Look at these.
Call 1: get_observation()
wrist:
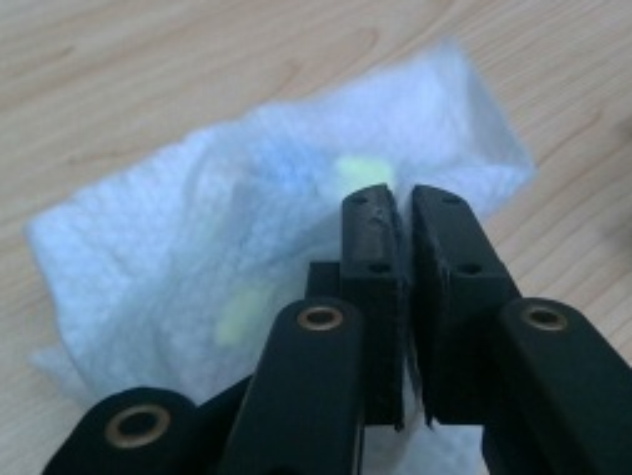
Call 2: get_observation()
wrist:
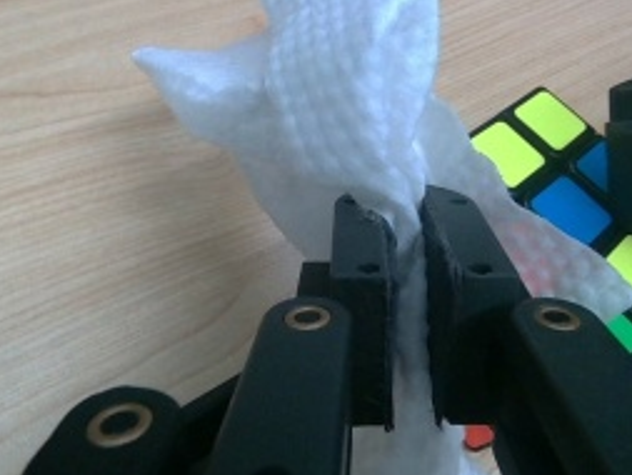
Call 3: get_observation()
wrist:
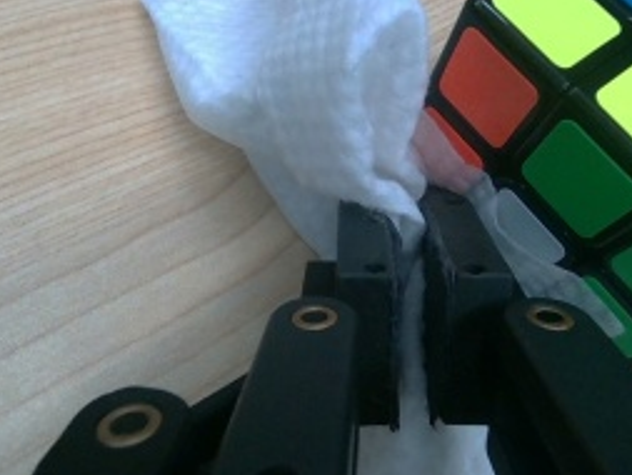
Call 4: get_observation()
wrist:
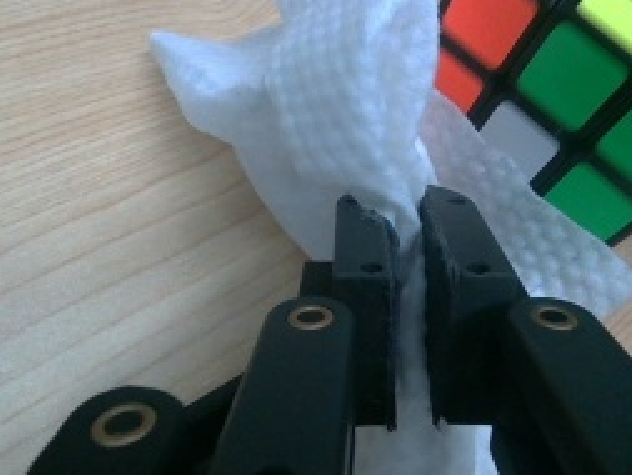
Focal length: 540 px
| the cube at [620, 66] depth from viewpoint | 92 millimeters. |
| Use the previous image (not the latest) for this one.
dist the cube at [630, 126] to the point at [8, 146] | 116 millimeters. |
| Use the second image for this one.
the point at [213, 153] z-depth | 173 millimeters. |
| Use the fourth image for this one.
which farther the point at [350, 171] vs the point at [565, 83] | The point at [565, 83]. |
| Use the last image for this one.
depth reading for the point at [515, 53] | 106 millimeters. |
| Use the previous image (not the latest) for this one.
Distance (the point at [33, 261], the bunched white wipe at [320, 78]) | 71 millimeters. |
